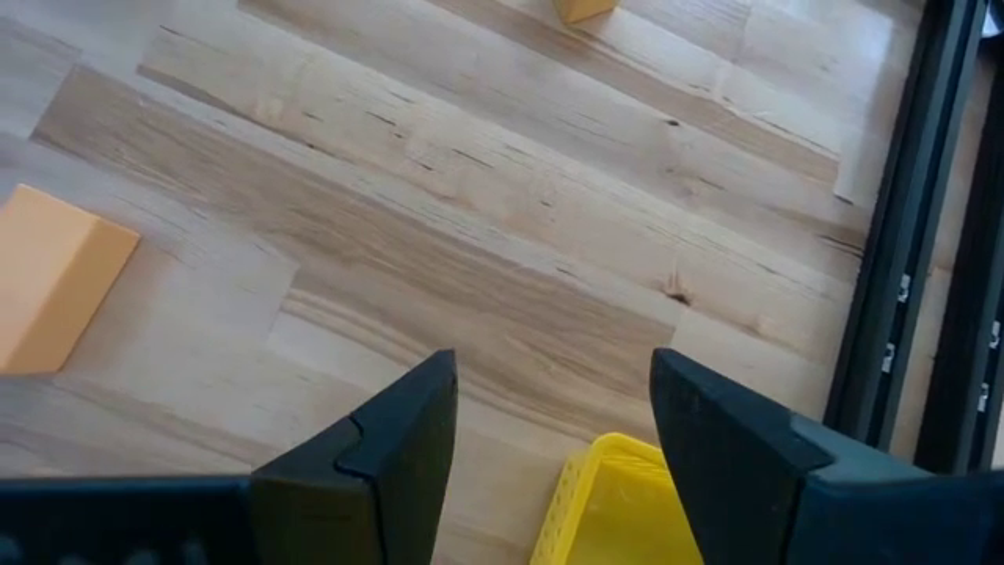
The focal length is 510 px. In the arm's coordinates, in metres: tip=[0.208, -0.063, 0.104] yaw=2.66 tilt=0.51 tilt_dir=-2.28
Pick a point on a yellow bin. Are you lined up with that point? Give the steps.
Yellow bin: pixel (615, 523)
Where the gripper would land: (503, 361)
Error right in the image ≈ 0.051 m
Error up in the image ≈ -0.072 m
Image right, in the arm's axes = (cos(yaw), sin(yaw)) = (cos(2.66), sin(2.66)) = (-0.886, 0.463)
Image up, in the arm's axes = (-sin(yaw), cos(yaw)) = (-0.463, -0.886)
Move = error right * image right + error up * image up = 0.051 * (-0.886, 0.463) + (-0.072) * (-0.463, -0.886) = (-0.012, 0.087) m
New position = tip + move = (0.208, -0.063) + (-0.012, 0.087) = (0.196, 0.024) m
Distance to move = sqrt((-0.012)^2 + 0.087^2) = 0.088 m
Lined up (within 0.02 m)? 0.088 >= 0.02, so no
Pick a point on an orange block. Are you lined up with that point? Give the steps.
Orange block: pixel (65, 248)
Where the gripper would land: (503, 361)
Error right in the image ≈ -0.160 m
Error up in the image ≈ 0.039 m
Image right, in the arm's axes = (cos(yaw), sin(yaw)) = (cos(2.66), sin(2.66)) = (-0.886, 0.463)
Image up, in the arm's axes = (-sin(yaw), cos(yaw)) = (-0.463, -0.886)
Move = error right * image right + error up * image up = -0.160 * (-0.886, 0.463) + 0.039 * (-0.463, -0.886) = (0.124, -0.109) m
New position = tip + move = (0.208, -0.063) + (0.124, -0.109) = (0.332, -0.172) m
Distance to move = sqrt(0.124^2 + (-0.109)^2) = 0.165 m
Lined up (within 0.02 m)? 0.165 >= 0.02, so no
